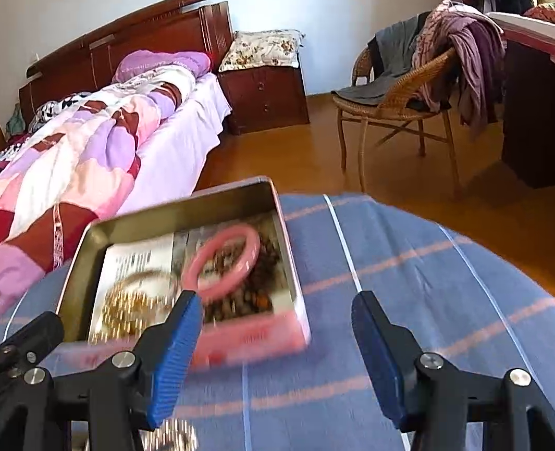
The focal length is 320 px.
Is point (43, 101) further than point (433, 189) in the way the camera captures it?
Yes

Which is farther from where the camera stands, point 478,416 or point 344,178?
point 344,178

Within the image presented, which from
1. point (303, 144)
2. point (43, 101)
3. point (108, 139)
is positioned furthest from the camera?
point (43, 101)

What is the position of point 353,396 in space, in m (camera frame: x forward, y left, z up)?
(0.174, -0.046, -0.105)

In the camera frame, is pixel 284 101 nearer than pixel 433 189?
No

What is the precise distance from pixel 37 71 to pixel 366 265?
303.1 cm

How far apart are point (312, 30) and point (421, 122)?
113.3 centimetres

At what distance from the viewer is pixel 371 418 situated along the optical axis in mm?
159

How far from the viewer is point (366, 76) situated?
127.9 centimetres

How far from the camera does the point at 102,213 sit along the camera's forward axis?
66.5 cm

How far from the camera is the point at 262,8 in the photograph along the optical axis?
1.83 m

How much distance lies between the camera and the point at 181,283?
0.868ft

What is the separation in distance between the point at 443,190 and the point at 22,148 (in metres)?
1.74

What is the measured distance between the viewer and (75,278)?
248 mm

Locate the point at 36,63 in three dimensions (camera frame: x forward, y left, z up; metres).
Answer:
(1.905, 2.081, 1.375)

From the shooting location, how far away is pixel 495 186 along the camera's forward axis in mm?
1177

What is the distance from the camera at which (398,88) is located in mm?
868

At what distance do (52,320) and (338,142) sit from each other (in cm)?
174.5

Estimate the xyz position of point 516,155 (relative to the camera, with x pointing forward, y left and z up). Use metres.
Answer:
(1.182, -1.137, 0.320)

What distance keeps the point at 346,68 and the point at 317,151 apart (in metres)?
0.87

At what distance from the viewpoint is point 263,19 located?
1.88 m

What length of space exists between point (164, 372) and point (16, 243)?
63.8 centimetres

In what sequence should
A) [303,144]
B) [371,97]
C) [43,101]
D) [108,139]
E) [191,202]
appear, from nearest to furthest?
[191,202], [108,139], [371,97], [303,144], [43,101]
